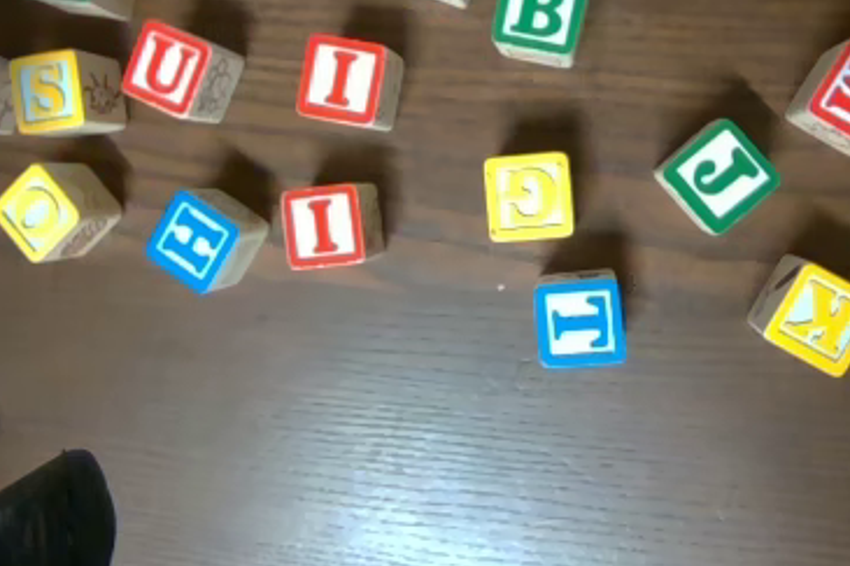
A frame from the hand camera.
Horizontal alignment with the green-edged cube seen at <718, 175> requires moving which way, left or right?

right

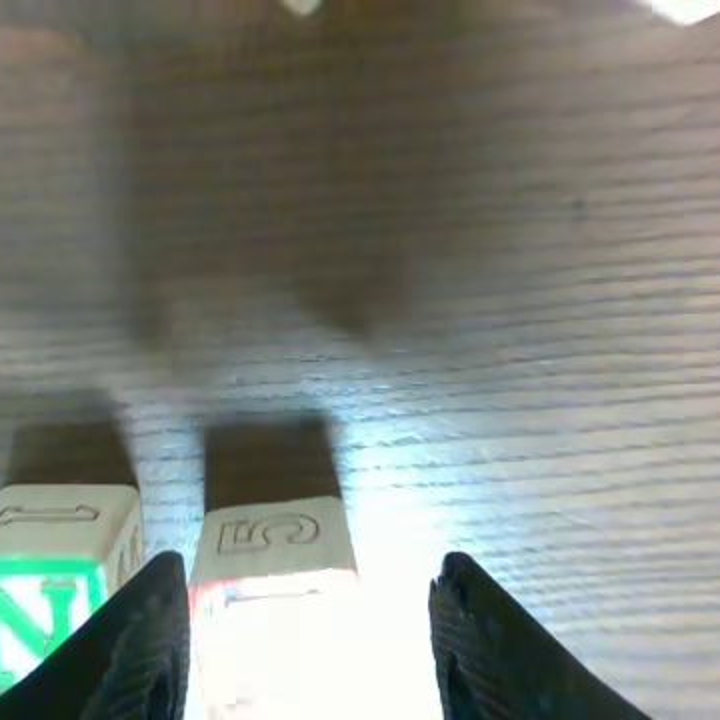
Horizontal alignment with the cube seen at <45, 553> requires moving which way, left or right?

left

